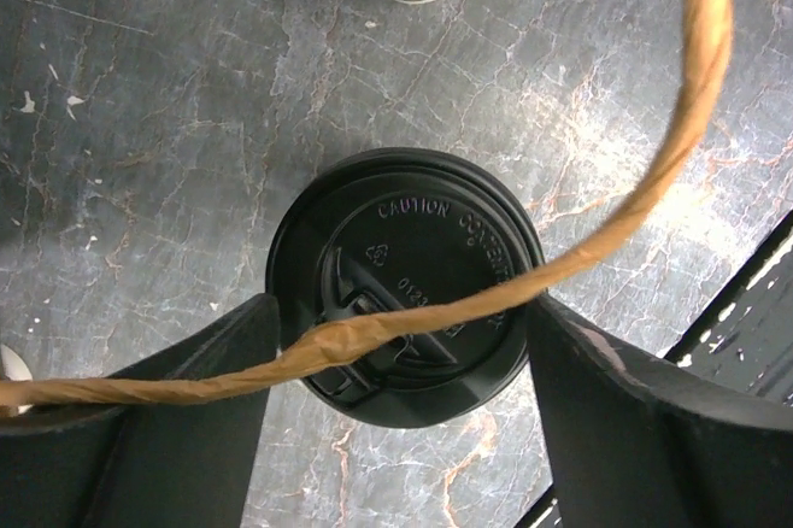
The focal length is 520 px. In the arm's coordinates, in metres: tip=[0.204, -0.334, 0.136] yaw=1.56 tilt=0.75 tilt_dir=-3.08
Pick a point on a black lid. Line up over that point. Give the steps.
Black lid: at (404, 233)
Going straight down, the gripper lands at: (401, 300)
Error right in the picture ≈ 0.001 m
Error up in the picture ≈ 0.020 m
Picture right, in the arm's axes = (cos(yaw), sin(yaw)) = (cos(1.56), sin(1.56)) = (0.011, 1.000)
Picture up, in the arm's axes = (-sin(yaw), cos(yaw)) = (-1.000, 0.011)
Move = error right × picture right + error up × picture up = 0.001 × (0.011, 1.000) + 0.020 × (-1.000, 0.011) = (-0.020, 0.001) m
Target = tip + move = (0.204, -0.334) + (-0.020, 0.001) = (0.184, -0.333) m
Length of the move = √((-0.020)² + 0.001²) = 0.02002 m
Lined up before the move (within 0.02 m)? 0.02002 ≥ 0.02, so no
